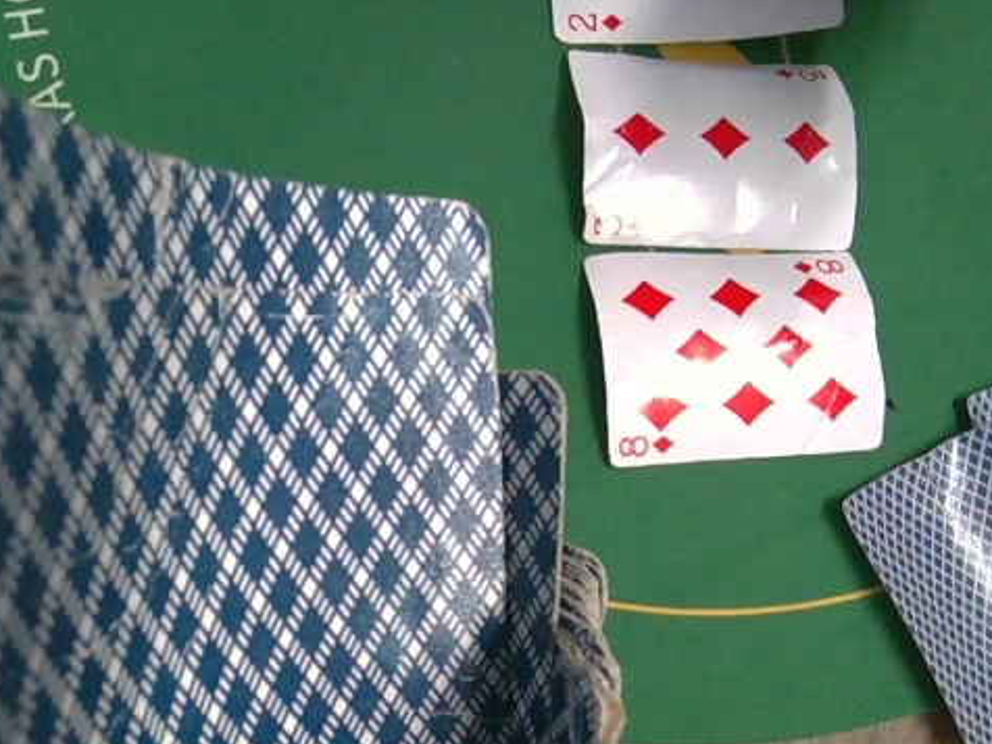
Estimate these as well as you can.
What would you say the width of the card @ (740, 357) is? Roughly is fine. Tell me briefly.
It measures about 6 centimetres.
